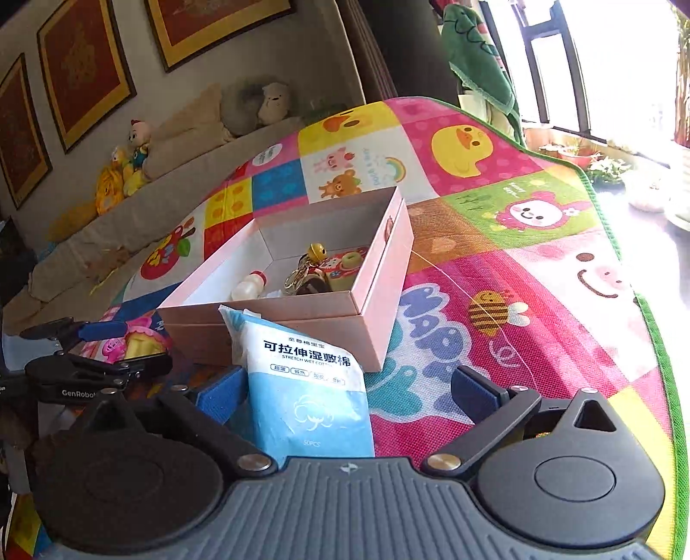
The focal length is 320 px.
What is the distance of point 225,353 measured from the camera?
0.837 feet

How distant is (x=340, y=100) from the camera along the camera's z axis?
3.670 feet

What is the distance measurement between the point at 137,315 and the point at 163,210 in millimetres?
1022

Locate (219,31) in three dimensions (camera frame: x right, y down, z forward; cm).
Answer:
(-58.9, -118.6, 100.3)

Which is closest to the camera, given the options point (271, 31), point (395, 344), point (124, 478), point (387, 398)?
point (124, 478)

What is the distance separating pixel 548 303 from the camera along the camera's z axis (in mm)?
215

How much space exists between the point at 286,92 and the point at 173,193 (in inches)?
25.70

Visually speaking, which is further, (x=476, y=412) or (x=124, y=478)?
(x=476, y=412)

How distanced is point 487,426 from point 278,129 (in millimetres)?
1290

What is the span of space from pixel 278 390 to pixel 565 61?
299.3cm

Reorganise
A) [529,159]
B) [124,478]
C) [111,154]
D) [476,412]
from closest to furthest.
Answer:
[124,478] < [476,412] < [529,159] < [111,154]

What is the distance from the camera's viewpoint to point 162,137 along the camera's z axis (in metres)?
1.19

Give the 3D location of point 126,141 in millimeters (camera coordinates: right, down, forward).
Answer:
(-1176, -802, 1256)

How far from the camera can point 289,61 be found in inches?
43.98

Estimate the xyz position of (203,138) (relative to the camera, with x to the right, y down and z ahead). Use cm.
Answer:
(-61.6, -65.4, 114.6)

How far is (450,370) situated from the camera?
7.75 inches

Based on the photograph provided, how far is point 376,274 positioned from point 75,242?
1.96 meters

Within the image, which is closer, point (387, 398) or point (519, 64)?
point (387, 398)

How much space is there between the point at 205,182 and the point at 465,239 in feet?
3.92

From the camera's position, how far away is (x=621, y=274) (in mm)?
214

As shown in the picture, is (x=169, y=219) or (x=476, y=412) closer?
(x=476, y=412)

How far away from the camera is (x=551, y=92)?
6.793 ft

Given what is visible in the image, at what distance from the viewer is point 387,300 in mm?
239
